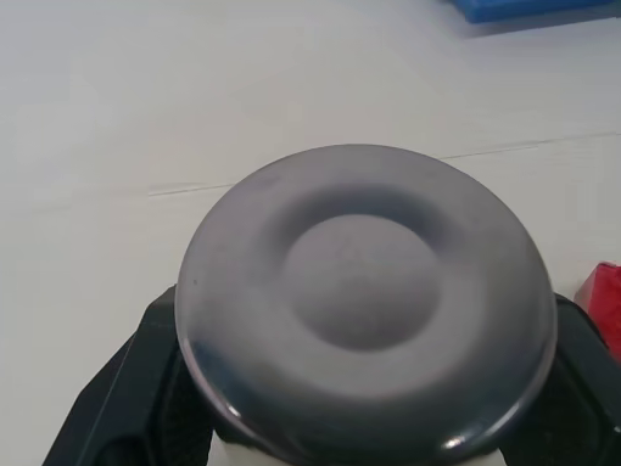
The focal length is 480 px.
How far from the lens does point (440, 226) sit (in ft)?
0.22

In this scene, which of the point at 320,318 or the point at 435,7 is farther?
the point at 435,7

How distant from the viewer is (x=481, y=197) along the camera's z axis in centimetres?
6.9

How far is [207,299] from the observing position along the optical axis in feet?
0.20

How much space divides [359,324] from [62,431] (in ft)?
0.13

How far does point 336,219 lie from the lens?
6.6cm

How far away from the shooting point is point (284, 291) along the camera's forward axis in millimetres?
61

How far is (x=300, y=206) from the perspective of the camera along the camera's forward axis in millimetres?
67

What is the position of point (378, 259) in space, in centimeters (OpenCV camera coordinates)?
(0.9, 0.4, 6.3)

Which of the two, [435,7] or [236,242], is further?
[435,7]

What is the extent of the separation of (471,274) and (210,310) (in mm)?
34

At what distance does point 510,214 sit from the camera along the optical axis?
0.223 ft

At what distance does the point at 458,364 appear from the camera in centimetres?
5.7

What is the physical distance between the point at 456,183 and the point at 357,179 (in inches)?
0.56

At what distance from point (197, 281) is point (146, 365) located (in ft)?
0.04

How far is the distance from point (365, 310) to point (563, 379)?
0.090ft

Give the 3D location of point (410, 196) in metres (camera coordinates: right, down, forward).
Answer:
(0.014, -0.005, 0.068)

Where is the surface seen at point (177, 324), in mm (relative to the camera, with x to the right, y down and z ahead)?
(-17, 12, 61)

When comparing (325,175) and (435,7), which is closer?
(325,175)

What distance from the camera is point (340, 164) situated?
72 mm
